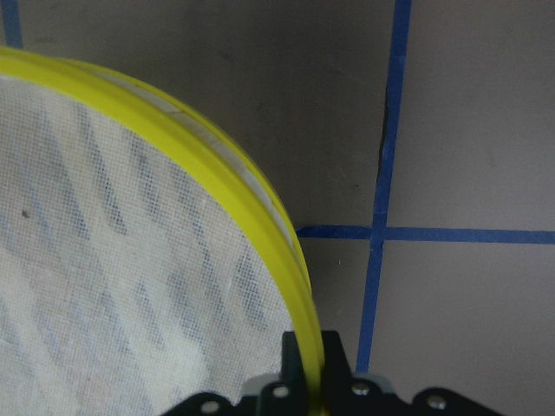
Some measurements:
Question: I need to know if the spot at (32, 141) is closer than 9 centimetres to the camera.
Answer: No.

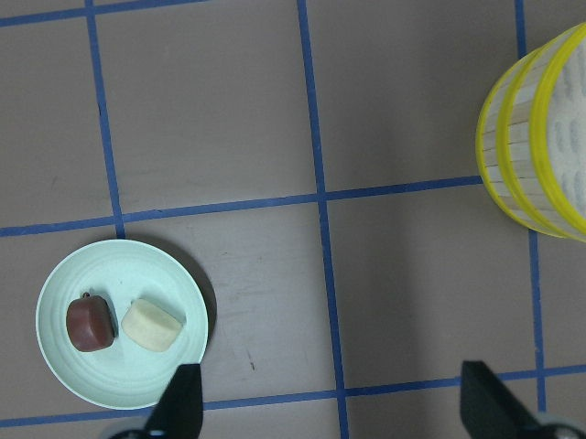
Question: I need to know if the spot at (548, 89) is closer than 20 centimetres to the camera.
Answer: No.

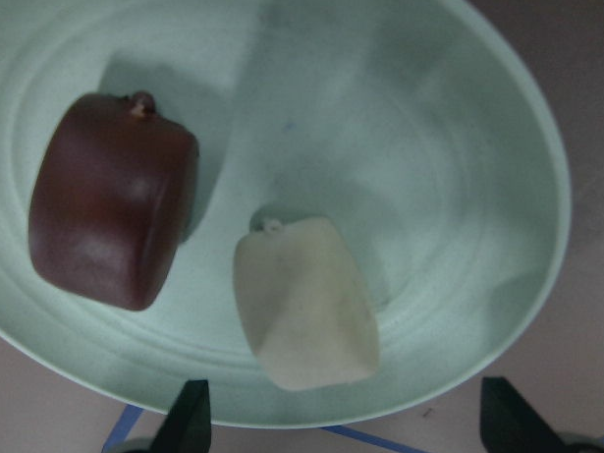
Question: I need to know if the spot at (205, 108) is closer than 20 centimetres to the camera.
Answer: Yes.

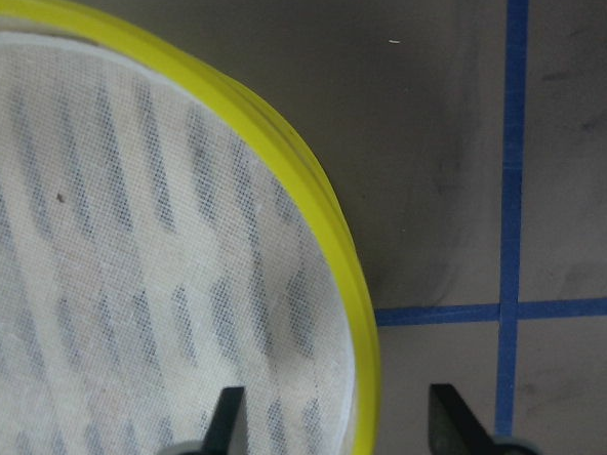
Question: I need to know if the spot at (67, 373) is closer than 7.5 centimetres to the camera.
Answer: No.

